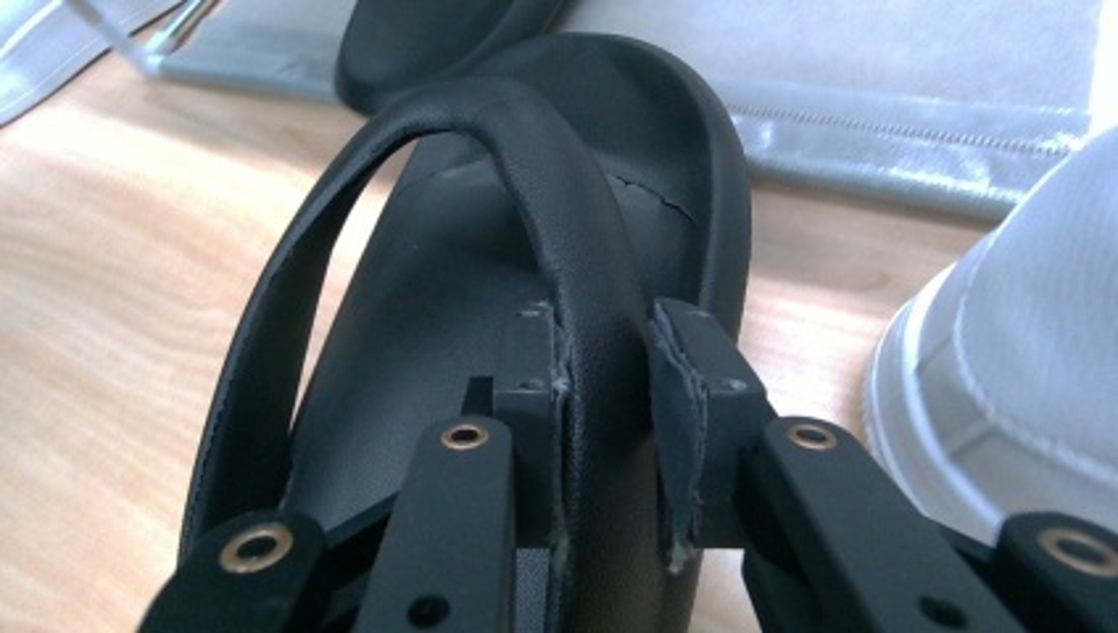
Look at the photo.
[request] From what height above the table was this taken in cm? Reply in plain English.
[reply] The camera is at 17.4 cm.
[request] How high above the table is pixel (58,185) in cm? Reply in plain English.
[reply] Its height is 0.0 cm.
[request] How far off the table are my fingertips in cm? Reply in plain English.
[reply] The drop is 7.1 cm.
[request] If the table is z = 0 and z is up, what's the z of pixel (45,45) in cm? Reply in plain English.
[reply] Its height is 1.9 cm.
